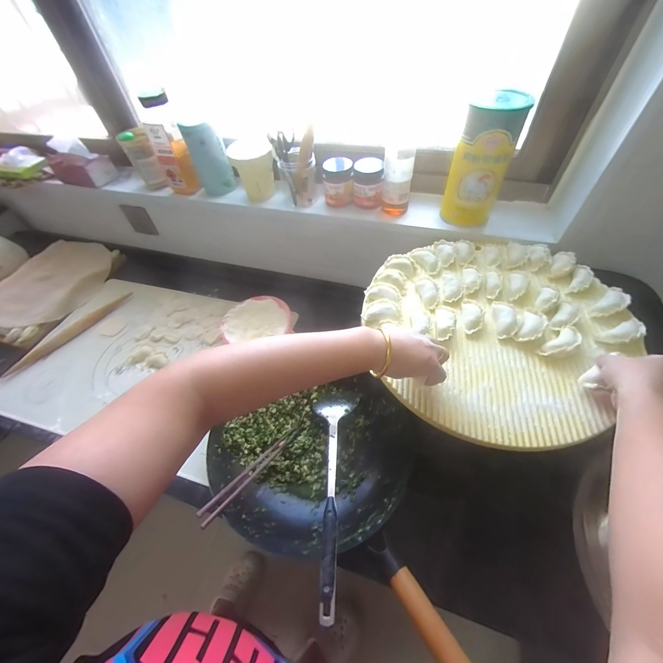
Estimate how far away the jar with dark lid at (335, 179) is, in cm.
67.4
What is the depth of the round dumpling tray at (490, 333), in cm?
46.9
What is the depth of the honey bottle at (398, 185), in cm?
62.3
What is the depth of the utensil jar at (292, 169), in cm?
69.3
